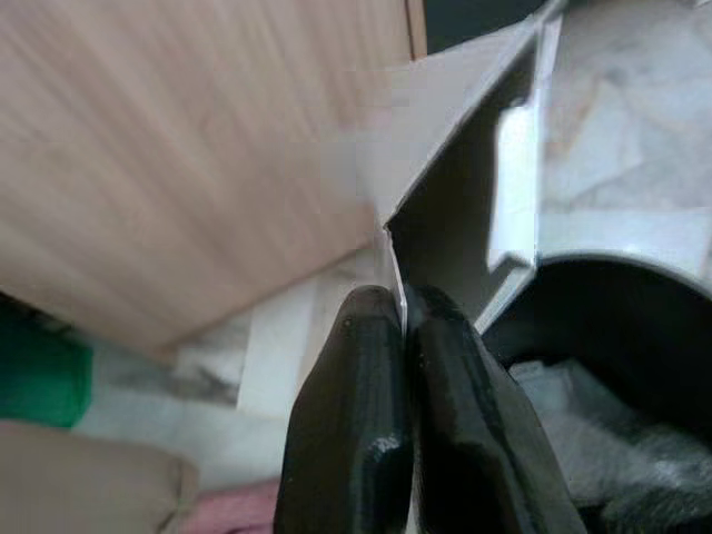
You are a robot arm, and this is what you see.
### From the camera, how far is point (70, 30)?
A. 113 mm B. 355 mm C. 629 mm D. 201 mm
B. 355 mm

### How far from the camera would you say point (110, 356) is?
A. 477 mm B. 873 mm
B. 873 mm

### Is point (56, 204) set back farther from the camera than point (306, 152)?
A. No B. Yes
A. No

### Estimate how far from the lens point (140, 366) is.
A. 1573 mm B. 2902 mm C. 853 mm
C. 853 mm

